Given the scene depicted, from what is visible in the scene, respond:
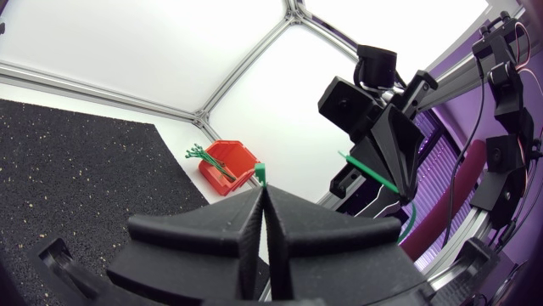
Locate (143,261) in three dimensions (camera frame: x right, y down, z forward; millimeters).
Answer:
(-27, 28, 31)

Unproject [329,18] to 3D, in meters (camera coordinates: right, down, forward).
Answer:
(0.294, -0.534, 0.701)

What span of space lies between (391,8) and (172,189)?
82.6 centimetres

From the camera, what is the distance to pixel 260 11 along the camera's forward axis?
2.338 feet

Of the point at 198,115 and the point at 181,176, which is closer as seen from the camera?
the point at 181,176

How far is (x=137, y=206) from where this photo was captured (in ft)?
0.990

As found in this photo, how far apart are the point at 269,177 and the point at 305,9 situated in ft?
2.708

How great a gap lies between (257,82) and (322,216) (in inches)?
35.71

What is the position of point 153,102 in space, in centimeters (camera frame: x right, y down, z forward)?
(-43.2, -14.2, 66.4)

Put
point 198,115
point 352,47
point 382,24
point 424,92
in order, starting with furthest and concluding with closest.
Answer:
1. point 198,115
2. point 352,47
3. point 382,24
4. point 424,92

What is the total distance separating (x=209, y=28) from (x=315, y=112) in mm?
563

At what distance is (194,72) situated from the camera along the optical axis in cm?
74.1

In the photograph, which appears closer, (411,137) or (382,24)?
(411,137)

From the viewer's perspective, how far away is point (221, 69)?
0.852 m

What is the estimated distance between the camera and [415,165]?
0.375 feet

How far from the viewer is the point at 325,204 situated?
750 mm

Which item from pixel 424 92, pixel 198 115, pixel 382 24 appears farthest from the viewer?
pixel 198 115

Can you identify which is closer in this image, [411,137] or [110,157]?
[411,137]

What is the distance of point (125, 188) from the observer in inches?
12.14

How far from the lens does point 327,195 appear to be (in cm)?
75.0

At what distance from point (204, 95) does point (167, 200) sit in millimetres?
631

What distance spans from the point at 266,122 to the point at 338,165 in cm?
37.7

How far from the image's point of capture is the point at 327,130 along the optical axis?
80.5 cm
